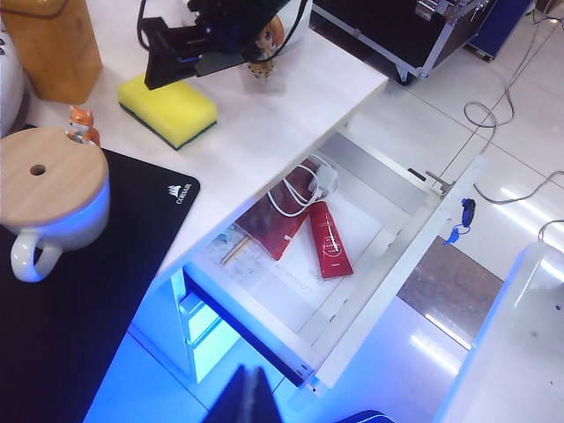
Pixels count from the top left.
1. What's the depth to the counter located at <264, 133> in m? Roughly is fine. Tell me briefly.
Looks like 0.52m.
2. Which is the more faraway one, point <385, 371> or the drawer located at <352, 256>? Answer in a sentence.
Point <385, 371>, it's more distant.
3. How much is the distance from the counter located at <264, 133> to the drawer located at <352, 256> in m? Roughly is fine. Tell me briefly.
Roughly 0.23m in a straight line.
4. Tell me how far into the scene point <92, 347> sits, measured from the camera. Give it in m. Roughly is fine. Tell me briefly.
0.35m from the camera.
